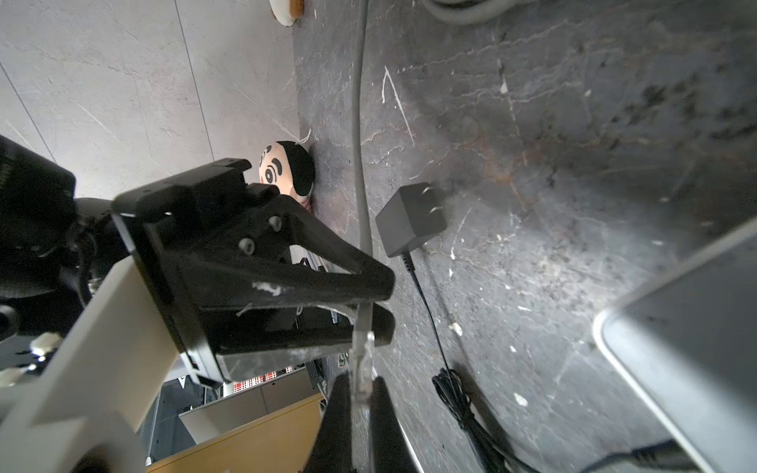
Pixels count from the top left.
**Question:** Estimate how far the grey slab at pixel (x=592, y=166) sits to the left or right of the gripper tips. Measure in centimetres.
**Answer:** right 9 cm

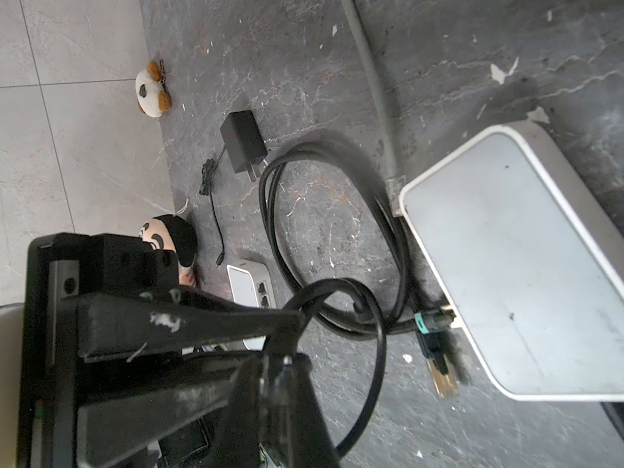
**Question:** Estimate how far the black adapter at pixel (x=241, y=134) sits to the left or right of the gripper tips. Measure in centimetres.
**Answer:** left 3 cm

